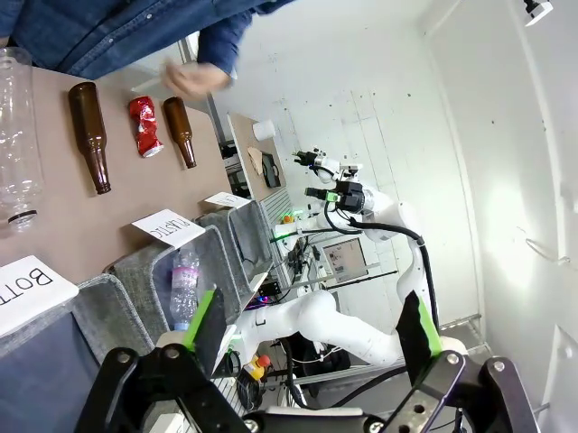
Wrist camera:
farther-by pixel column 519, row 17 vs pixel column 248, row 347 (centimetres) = 43
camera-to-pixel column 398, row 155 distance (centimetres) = 326
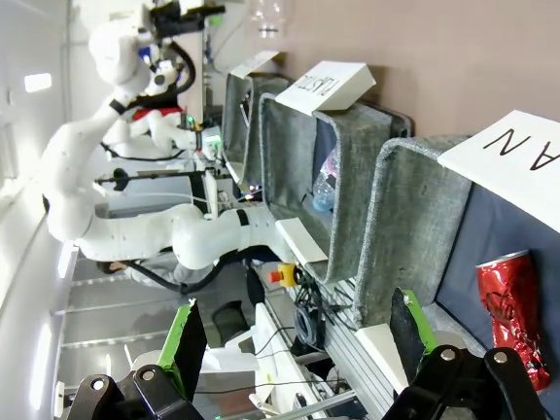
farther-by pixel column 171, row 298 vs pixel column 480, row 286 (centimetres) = 370
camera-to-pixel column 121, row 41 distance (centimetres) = 70
